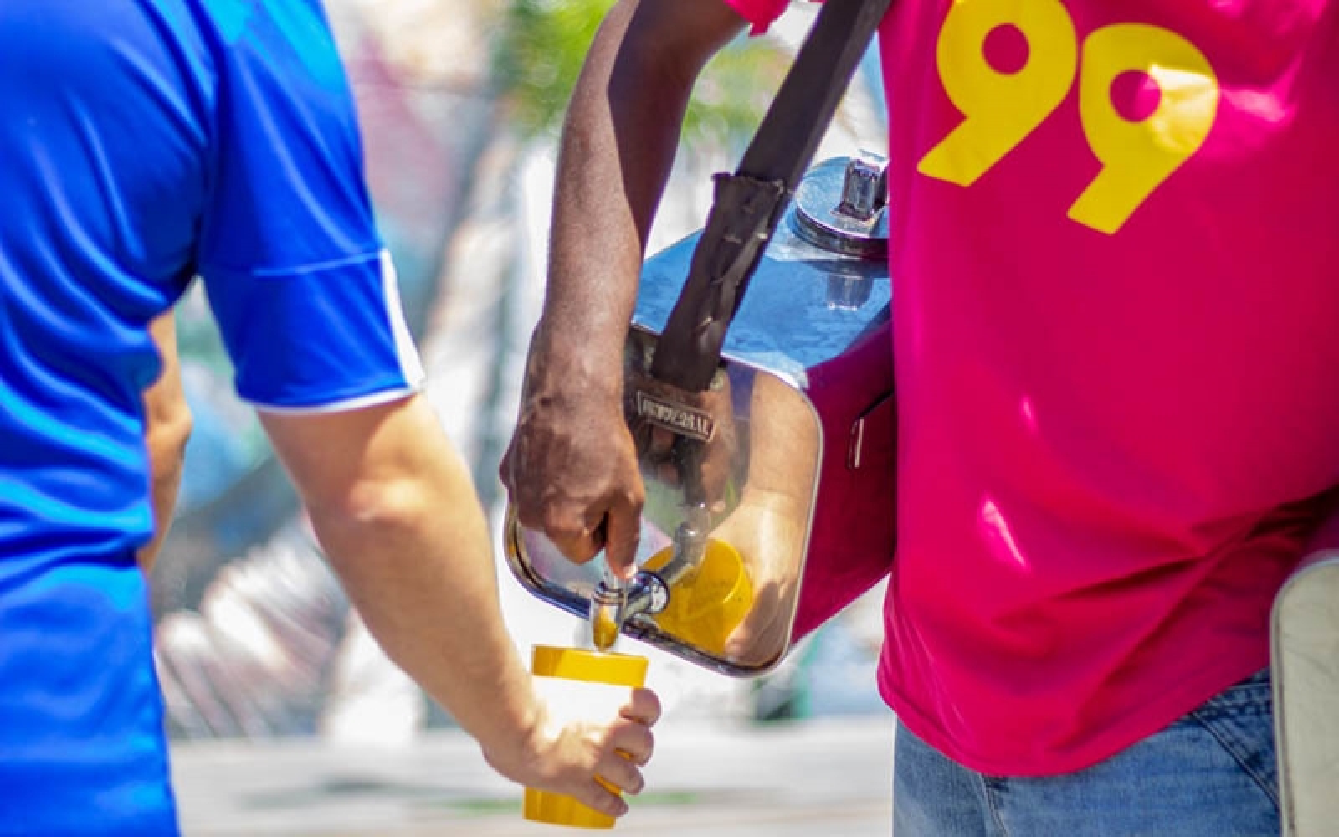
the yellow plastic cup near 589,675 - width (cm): 8
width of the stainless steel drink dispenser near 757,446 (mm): 202
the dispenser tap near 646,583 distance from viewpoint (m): 2.13
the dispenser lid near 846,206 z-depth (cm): 219
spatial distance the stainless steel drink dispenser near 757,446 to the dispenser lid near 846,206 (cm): 22
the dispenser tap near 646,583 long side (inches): 5
